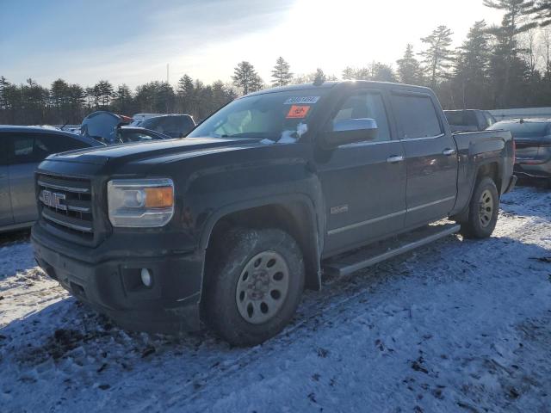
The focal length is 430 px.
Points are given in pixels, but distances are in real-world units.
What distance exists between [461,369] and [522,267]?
2.45 meters

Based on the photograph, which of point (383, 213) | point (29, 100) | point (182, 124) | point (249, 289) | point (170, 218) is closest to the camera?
point (170, 218)

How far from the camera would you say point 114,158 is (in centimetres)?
272

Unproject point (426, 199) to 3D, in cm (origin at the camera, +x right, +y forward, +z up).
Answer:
(160, 461, 8)

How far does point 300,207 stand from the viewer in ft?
10.7

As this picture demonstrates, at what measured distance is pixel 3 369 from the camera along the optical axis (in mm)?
2861

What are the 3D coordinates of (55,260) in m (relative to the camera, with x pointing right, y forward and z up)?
(-1.47, 2.91, -0.36)

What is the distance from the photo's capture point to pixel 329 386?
8.63ft

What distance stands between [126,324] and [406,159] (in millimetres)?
2947

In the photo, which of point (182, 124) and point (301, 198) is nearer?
point (301, 198)

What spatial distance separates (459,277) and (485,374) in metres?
1.85

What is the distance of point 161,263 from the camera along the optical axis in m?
2.53

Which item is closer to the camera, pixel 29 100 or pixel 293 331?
pixel 293 331

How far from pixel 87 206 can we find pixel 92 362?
107cm

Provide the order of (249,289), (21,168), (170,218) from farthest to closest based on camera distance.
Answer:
(21,168), (249,289), (170,218)

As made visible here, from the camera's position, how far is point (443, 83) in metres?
55.5

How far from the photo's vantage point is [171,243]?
2557 mm

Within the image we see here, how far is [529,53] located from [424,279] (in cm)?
5310

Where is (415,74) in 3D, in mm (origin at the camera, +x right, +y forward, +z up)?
(18825, 58500, 17783)

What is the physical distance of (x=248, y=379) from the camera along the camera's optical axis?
2.72 m

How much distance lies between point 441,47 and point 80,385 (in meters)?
62.9

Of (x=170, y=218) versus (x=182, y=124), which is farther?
(x=182, y=124)

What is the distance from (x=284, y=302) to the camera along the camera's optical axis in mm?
3230
